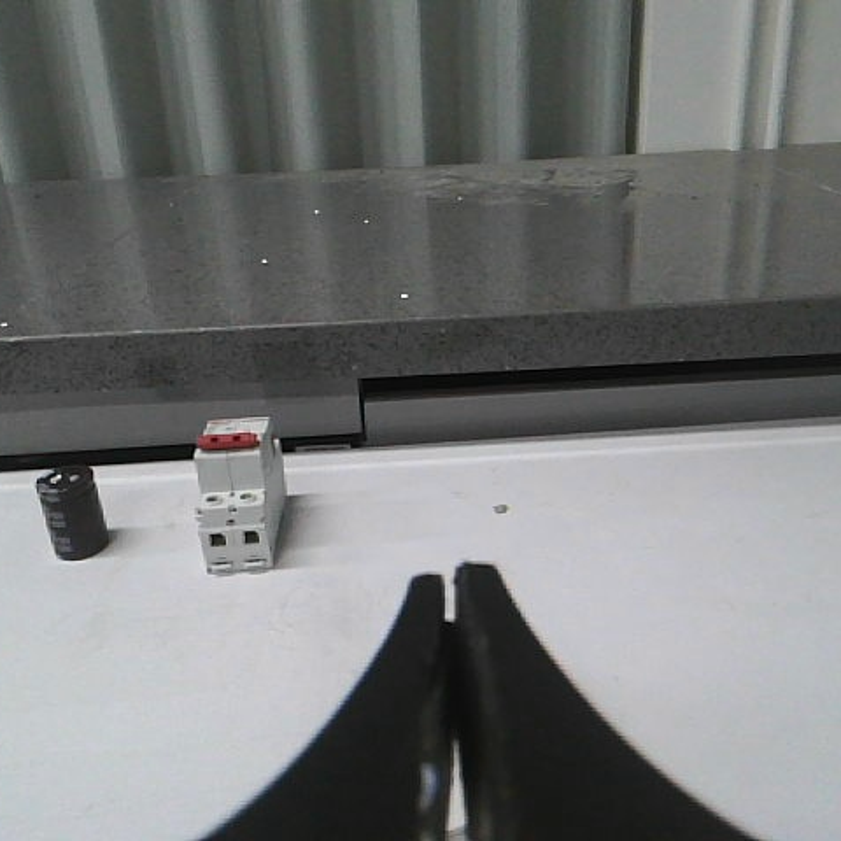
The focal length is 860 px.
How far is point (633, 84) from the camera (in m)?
1.047
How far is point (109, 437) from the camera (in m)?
0.582
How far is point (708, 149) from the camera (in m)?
1.078
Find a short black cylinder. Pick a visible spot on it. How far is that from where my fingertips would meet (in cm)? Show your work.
Where the fingertips would meet: at (466, 636), depth ~ 11.7 cm
Short black cylinder: at (67, 491), depth ~ 47.2 cm
Ahead = object depth - fingertip depth = 47.2 - 11.7 = 35.5 cm
Right of the fingertips ~ -20.8 cm
Down from the fingertips ~ 1.8 cm
Total distance = sqrt(ahead**2 + right**2 + down**2) = sqrt(35.5**2 + (-20.8)**2 + 1.8**2) = 41.2 cm
